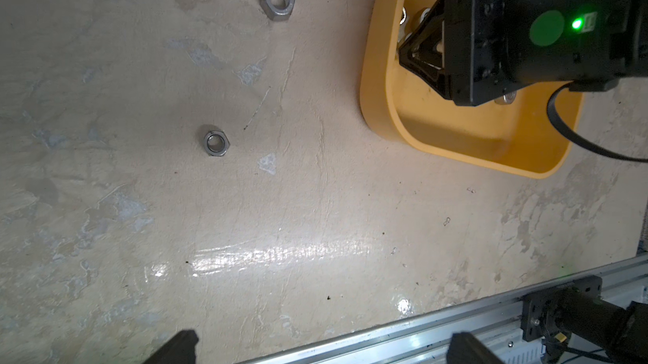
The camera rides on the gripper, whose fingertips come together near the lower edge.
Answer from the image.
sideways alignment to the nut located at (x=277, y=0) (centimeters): left by 4
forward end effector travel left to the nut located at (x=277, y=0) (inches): 8
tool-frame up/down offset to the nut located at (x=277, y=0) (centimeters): up by 12
